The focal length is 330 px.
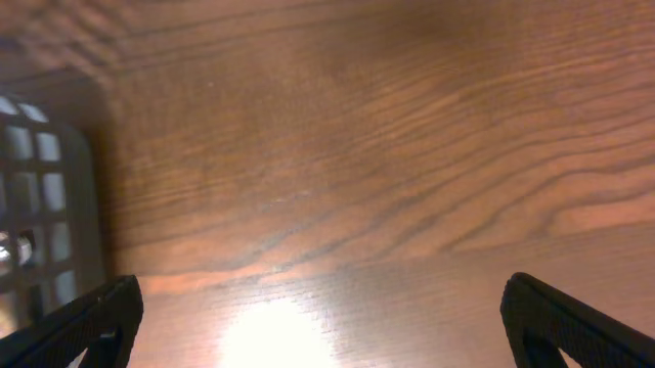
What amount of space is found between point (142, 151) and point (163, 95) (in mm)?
51

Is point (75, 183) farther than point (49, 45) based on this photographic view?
No

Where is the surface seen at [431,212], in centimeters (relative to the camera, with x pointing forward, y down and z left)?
(25.3, 2.3, -8.2)

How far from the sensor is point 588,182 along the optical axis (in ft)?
0.786

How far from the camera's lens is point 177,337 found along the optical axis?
28.0 centimetres

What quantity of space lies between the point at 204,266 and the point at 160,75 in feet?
0.547

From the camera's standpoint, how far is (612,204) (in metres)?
0.238

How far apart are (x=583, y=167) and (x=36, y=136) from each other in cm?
39.2

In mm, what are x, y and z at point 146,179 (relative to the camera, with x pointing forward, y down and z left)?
(283, -3, 152)

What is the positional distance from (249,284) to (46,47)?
280mm

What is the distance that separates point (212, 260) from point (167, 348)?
0.087m

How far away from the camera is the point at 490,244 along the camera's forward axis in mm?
248

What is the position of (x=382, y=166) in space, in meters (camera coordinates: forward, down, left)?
(0.258, -0.013, -0.045)

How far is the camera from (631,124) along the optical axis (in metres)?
0.236

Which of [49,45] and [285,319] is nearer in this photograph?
[285,319]

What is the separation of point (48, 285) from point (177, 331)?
0.103 m

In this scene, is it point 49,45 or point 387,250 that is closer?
point 387,250

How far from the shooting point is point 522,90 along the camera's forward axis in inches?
9.64

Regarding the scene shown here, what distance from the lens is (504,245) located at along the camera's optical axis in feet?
0.810

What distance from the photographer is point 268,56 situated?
0.269 meters

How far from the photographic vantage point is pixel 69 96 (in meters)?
0.293
